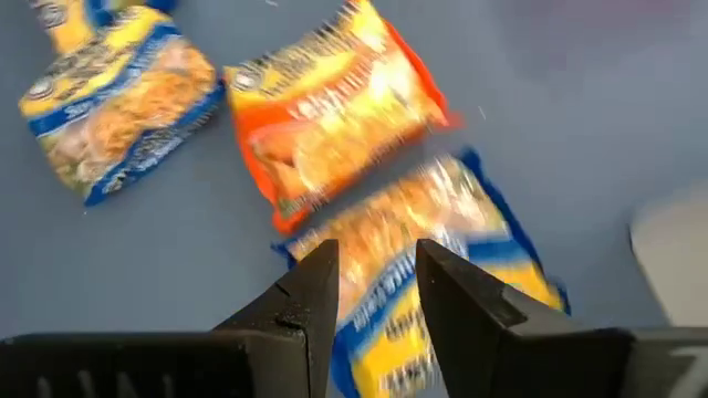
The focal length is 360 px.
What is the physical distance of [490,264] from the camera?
19.6cm

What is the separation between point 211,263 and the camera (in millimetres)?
239

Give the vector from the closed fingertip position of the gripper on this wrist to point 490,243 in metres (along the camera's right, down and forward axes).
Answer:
(0.066, 0.007, 0.090)

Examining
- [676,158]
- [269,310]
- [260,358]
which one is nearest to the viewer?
[260,358]

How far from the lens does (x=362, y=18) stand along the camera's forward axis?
0.22m

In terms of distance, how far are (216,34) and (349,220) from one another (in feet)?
0.62

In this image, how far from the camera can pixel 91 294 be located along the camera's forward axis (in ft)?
0.79

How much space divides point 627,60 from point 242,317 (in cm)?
30.3

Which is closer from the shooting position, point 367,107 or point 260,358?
point 260,358

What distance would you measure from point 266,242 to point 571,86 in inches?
9.16

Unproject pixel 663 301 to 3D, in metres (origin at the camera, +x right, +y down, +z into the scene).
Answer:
(0.179, 0.059, 0.207)

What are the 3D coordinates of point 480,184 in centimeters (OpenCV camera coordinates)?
(7.5, -0.8, 21.1)

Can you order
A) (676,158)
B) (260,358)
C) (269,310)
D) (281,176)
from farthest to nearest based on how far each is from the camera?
(676,158)
(281,176)
(269,310)
(260,358)

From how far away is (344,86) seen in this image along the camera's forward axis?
21.0cm

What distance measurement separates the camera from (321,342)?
2.93 inches

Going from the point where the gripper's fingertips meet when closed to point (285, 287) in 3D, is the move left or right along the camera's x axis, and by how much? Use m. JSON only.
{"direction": "left", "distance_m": 0.024}

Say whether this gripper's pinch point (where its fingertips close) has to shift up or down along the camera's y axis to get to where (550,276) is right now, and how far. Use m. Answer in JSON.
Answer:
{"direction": "down", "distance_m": 0.029}

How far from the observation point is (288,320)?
62mm

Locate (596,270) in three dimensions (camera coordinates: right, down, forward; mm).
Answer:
(148, 44, 217)

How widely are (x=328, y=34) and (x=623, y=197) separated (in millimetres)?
210

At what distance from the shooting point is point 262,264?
0.23m

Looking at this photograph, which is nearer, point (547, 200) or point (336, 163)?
point (336, 163)

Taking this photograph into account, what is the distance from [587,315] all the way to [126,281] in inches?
11.43

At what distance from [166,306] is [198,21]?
0.717 feet

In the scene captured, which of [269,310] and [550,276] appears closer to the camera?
[269,310]

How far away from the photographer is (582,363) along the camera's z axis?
0.139ft

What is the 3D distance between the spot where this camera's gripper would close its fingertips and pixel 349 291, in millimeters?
97
